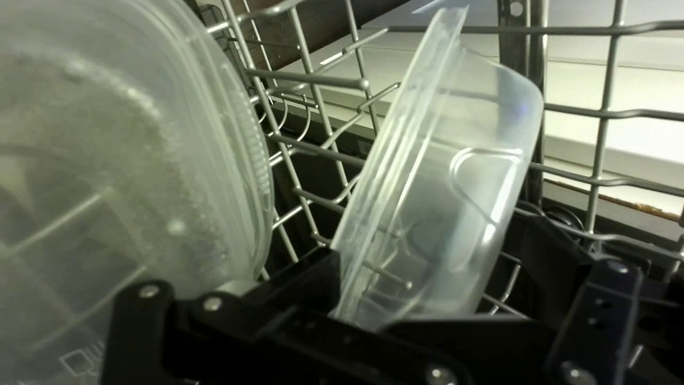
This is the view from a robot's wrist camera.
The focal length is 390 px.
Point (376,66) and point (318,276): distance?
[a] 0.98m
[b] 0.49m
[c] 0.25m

b

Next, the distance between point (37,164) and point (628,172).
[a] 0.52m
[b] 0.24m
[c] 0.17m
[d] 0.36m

d

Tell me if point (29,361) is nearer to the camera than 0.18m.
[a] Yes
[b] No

a

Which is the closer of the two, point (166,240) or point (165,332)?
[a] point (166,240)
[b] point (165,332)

b

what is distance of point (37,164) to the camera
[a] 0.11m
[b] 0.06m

a

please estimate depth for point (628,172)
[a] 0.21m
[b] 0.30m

b

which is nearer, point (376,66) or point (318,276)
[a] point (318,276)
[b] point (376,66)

a

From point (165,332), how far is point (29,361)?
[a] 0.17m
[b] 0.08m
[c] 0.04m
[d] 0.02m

b

